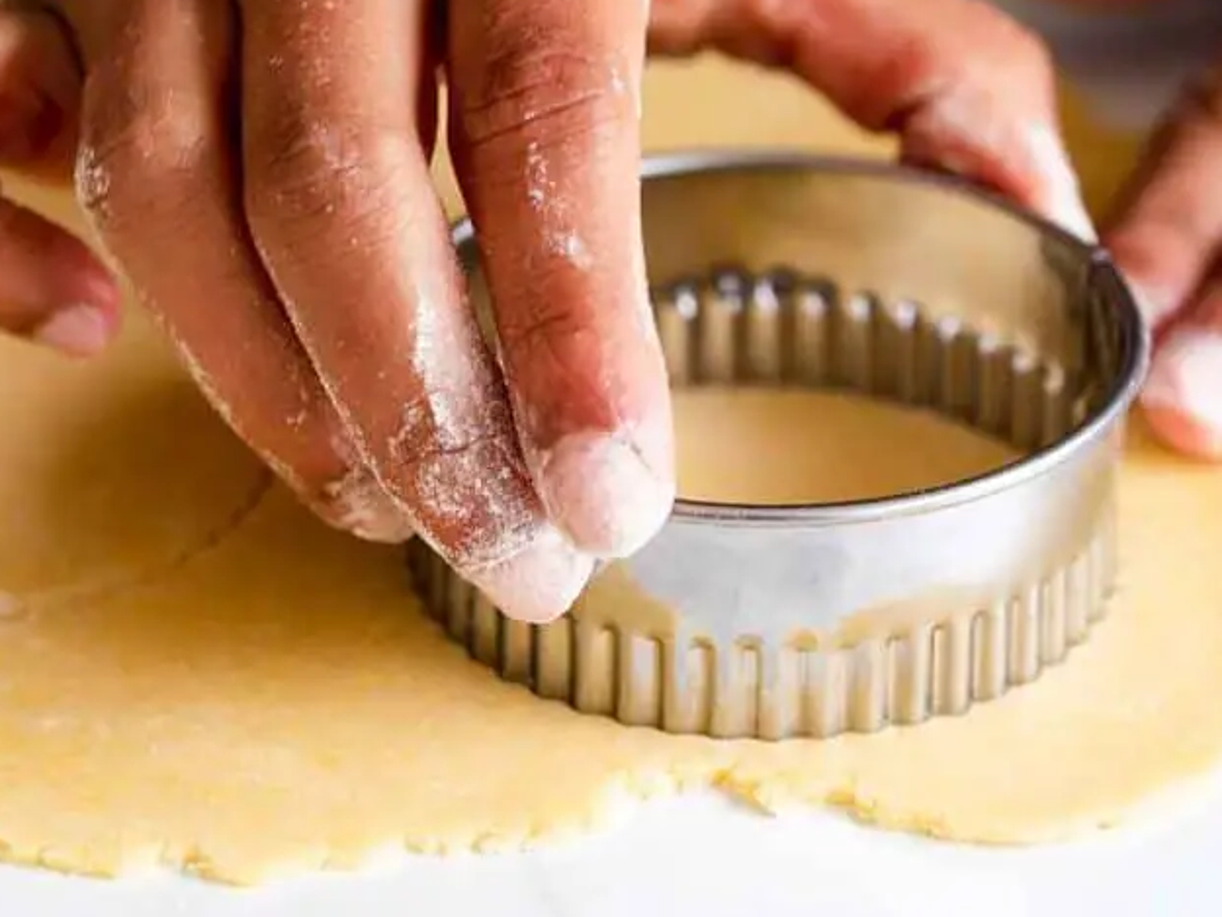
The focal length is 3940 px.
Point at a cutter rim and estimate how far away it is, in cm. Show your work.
Pixel: (939, 491)
Opposite edges: (464, 221), (1125, 413)
Apparent span = √((1125 - 464)² + (413 - 221)²) = 688 px
Actual span ≈ 7.1 cm
Distance = focal length · actual span / apparent span = 3940 · 7.1 / 688 = 40.7 cm
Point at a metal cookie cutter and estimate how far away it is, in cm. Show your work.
Pixel: (871, 558)
Opposite edges: (648, 726), (1033, 221)
Apparent span = √((1033 - 648)² + (726 - 221)²) = 635 px
Actual span ≈ 6.6 cm
Distance = focal length · actual span / apparent span = 3940 · 6.6 / 635 = 41.0 cm
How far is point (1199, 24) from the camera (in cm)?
54.5
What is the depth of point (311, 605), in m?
0.419
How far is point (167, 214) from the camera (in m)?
0.401
